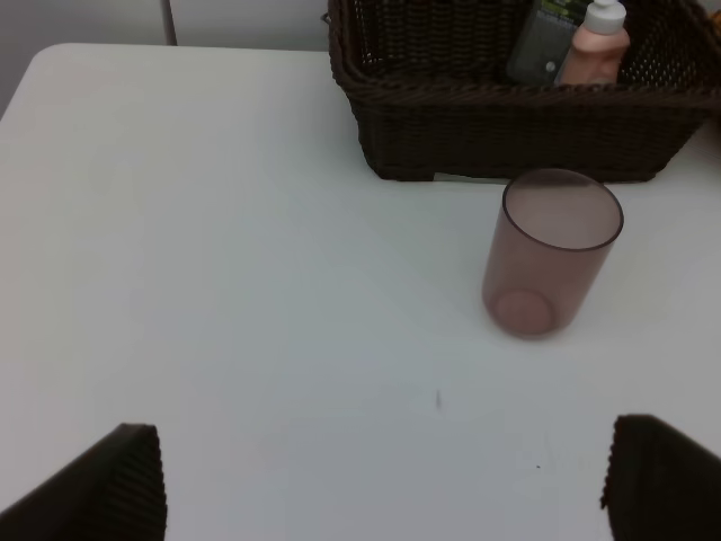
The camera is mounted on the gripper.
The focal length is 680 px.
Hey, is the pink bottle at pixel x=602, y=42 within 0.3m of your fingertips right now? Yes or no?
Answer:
no
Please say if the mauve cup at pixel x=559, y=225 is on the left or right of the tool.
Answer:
right
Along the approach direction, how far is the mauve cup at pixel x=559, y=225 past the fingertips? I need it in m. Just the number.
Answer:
0.300
